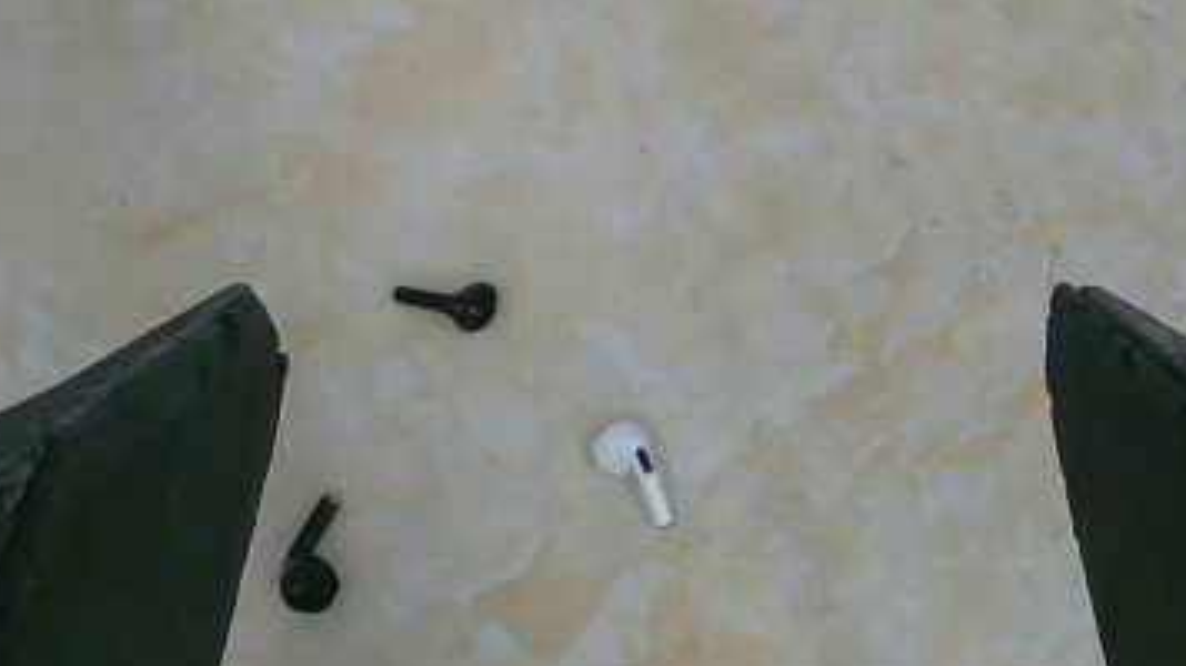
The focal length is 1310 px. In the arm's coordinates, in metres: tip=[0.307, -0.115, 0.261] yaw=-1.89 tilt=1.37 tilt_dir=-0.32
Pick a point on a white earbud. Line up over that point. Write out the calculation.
White earbud: pixel (621, 451)
Where the gripper would land: (678, 638)
Gap right in the image: about -0.017 m
Gap up in the image: about 0.050 m
Image right, in the arm's axes = (cos(yaw), sin(yaw)) = (cos(-1.89), sin(-1.89)) = (-0.314, -0.949)
Image up, in the arm's axes = (-sin(yaw), cos(yaw)) = (0.949, -0.314)
Move = gap right * image right + gap up * image up = -0.017 * (-0.314, -0.949) + 0.050 * (0.949, -0.314) = (0.053, 0.000) m
Target = tip + move = (0.307, -0.115) + (0.053, 0.000) = (0.360, -0.115) m
Distance to move = sqrt(0.053^2 + 0.000^2) = 0.053 m
Lined up already (within 0.02 m)? 0.053 >= 0.02, so no
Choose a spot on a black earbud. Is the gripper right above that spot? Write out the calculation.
Black earbud: pixel (311, 584)
Where the gripper would land: (678, 638)
Gap right in the image: about -0.103 m
Gap up in the image: about 0.013 m
Image right, in the arm's axes = (cos(yaw), sin(yaw)) = (cos(-1.89), sin(-1.89)) = (-0.314, -0.949)
Image up, in the arm's axes = (-sin(yaw), cos(yaw)) = (0.949, -0.314)
Move = gap right * image right + gap up * image up = -0.103 * (-0.314, -0.949) + 0.013 * (0.949, -0.314) = (0.045, 0.094) m
Target = tip + move = (0.307, -0.115) + (0.045, 0.094) = (0.352, -0.021) m
Distance to move = sqrt(0.045^2 + 0.094^2) = 0.104 m
Lined up (within 0.02 m)? 0.104 >= 0.02, so no
